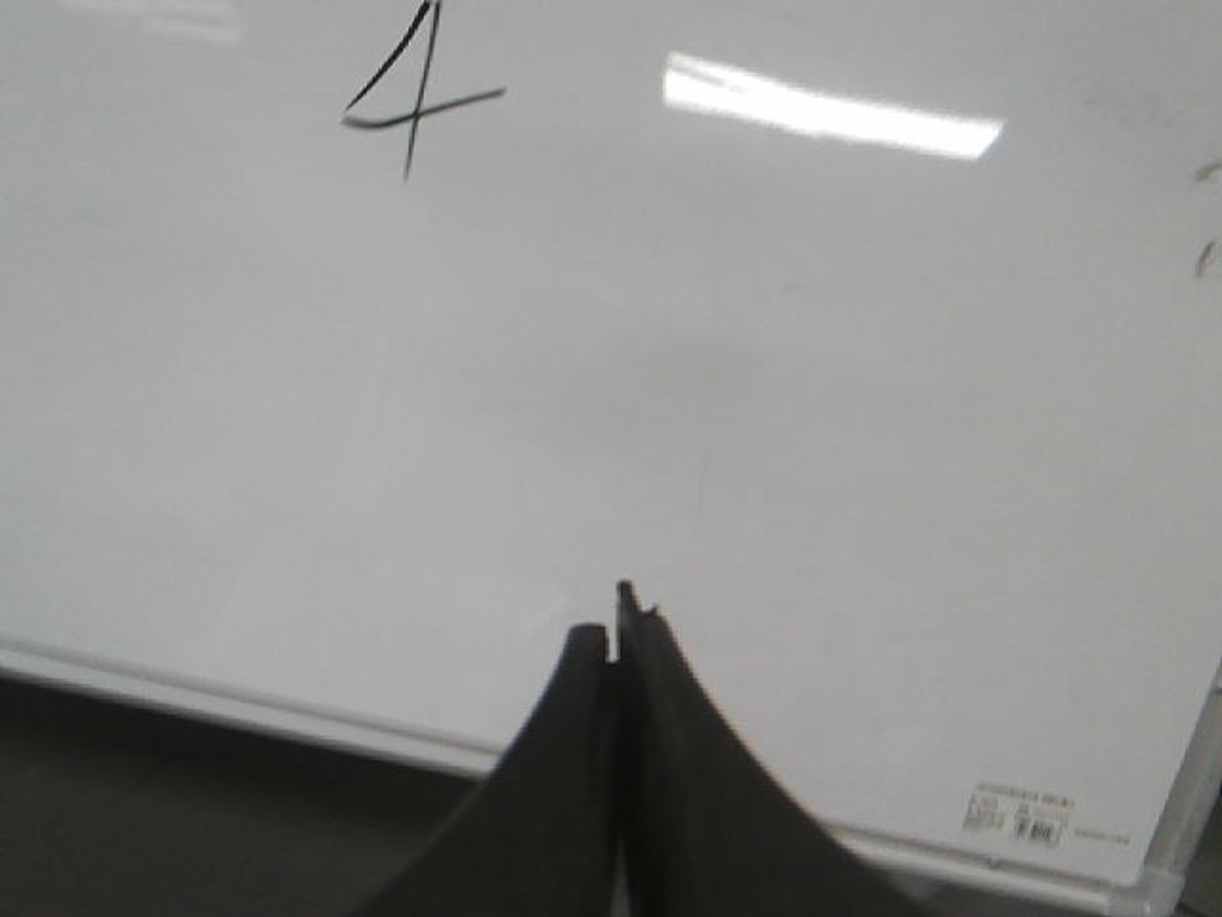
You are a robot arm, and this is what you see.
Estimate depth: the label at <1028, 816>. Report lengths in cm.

45.6

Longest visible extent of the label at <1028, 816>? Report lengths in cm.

4.8

